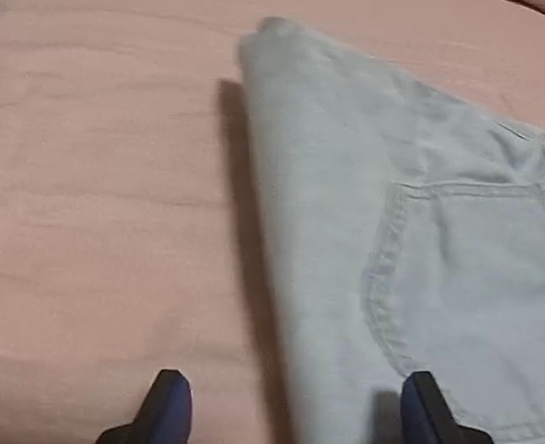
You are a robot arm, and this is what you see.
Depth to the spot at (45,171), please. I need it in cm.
~17.3 centimetres.
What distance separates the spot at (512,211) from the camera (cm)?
~18.3 centimetres.
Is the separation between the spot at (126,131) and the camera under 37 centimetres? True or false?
True.
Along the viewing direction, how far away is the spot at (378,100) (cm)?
~18.2 centimetres.
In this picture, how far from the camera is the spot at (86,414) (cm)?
~12.3 centimetres.
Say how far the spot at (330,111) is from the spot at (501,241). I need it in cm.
~7.7 centimetres.
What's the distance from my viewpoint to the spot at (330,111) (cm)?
~17.0 centimetres.
